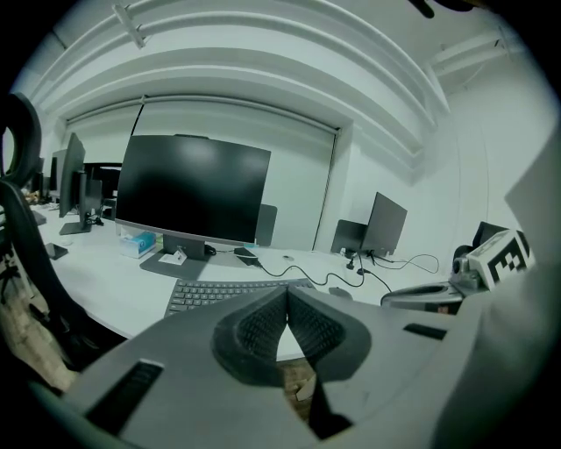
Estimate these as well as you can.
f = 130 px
<question>quick q: point (276, 107) farther from cam than point (165, 275)?</question>
<answer>Yes.</answer>
<question>Report the depth value at point (273, 190). Use centimeters.</question>
<answer>97.7 centimeters.</answer>
<question>Estimate how far from the lens point (244, 109) is. Use centimeters.</question>
<answer>81.5 centimeters.</answer>
<question>What's the camera's distance to point (286, 231)? Use centimeters.</question>
<answer>105.2 centimeters.</answer>
<question>Tell which is farther away: point (307, 228) or point (185, 239).</question>
<answer>Point (307, 228).</answer>
